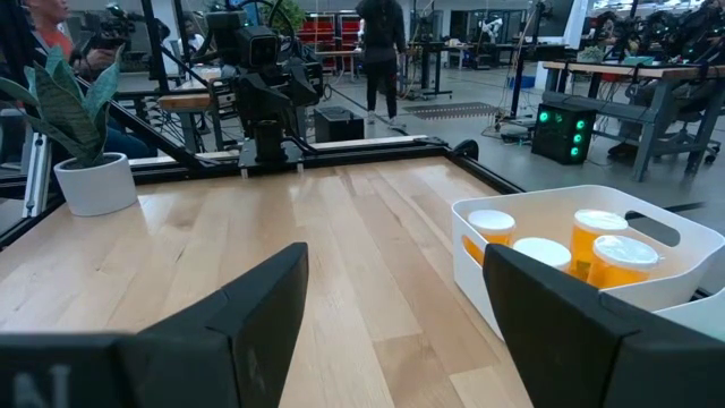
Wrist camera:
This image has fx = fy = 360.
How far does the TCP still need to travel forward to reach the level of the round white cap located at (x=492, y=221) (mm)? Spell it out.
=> Two hundred thirty-one millimetres
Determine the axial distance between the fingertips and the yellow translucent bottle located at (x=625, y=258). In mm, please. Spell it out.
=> One hundred sixty-four millimetres
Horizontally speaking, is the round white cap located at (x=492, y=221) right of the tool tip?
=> Yes
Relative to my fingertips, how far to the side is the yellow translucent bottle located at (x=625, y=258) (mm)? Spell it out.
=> Right two hundred six millimetres
